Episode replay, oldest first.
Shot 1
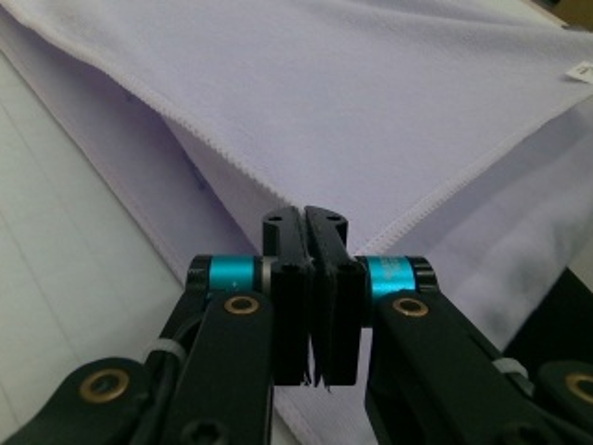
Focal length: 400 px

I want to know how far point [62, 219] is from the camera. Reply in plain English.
The distance between the lens and point [62, 219] is 14.0 centimeters.

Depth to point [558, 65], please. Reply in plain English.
By my estimate, point [558, 65] is 28.4 centimeters from the camera.

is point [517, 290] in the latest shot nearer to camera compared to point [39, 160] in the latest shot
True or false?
False

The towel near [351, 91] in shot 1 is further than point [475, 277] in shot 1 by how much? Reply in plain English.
Measured from the camera, the towel near [351, 91] in shot 1 sits behind point [475, 277] in shot 1 by 4.2 centimeters.

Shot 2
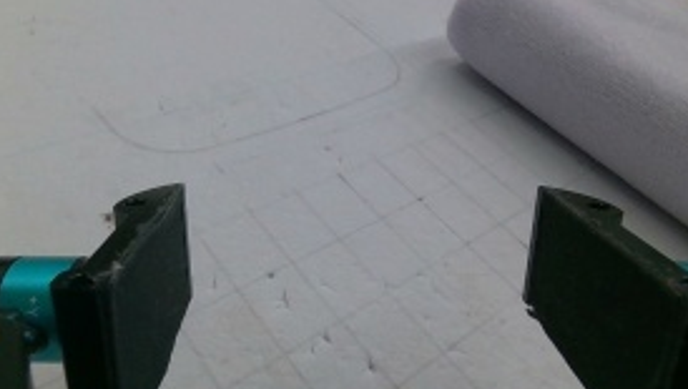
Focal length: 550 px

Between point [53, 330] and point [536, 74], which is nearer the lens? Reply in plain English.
Weighing point [536, 74] against point [53, 330] for camera distance, the nearer is point [53, 330].

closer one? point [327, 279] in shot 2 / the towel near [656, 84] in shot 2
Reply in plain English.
Measured from the camera, the closer of point [327, 279] in shot 2 and the towel near [656, 84] in shot 2 is point [327, 279] in shot 2.

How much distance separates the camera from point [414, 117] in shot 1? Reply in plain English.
In camera coordinates, point [414, 117] in shot 1 has a depth of 23.2 centimeters.

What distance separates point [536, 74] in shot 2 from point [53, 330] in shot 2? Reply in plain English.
Measured in 3D, the distance from point [536, 74] in shot 2 to point [53, 330] in shot 2 is 21.7 centimeters.

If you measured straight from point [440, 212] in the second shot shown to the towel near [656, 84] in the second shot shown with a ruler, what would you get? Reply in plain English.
The 3D distance between point [440, 212] in the second shot shown and the towel near [656, 84] in the second shot shown comes to 9.8 centimeters.

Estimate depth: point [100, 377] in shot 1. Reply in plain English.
The camera sees point [100, 377] in shot 1 at a depth of 5.5 centimeters.

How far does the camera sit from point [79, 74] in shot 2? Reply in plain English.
The camera sees point [79, 74] in shot 2 at a depth of 20.8 centimeters.

